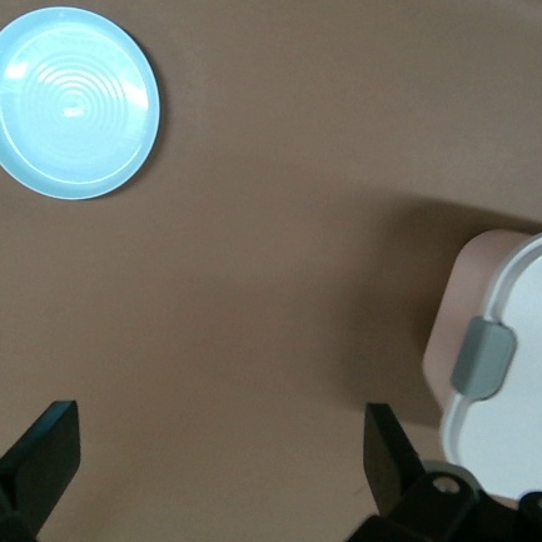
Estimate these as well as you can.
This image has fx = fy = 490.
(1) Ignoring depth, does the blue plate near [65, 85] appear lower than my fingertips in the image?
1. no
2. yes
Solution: 1
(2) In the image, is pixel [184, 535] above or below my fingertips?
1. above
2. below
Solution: 2
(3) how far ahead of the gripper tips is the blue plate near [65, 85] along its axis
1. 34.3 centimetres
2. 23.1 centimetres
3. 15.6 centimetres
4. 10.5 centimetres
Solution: 1
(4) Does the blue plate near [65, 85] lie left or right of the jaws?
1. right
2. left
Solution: 2
